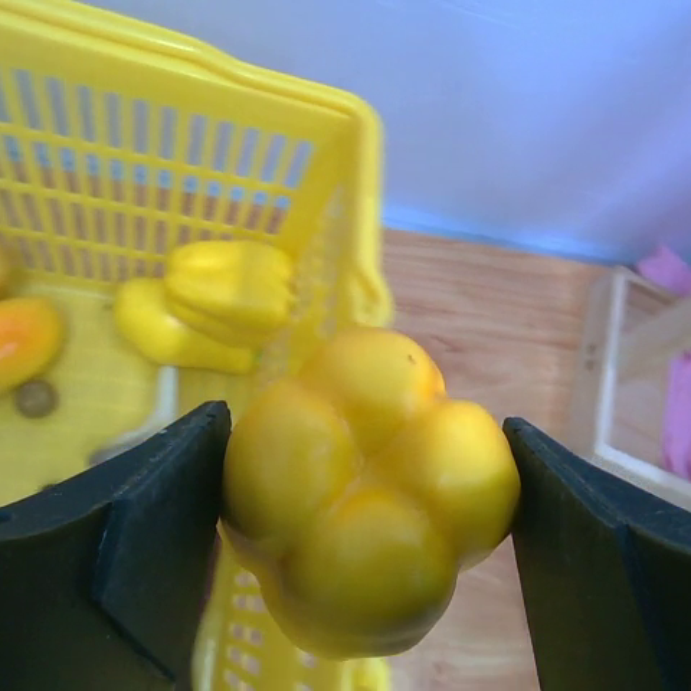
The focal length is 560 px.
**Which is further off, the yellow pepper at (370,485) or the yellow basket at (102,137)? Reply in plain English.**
Probably the yellow basket.

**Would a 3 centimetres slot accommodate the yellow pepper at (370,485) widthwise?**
No.

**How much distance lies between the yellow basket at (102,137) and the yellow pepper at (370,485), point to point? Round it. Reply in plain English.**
I get 31 centimetres.

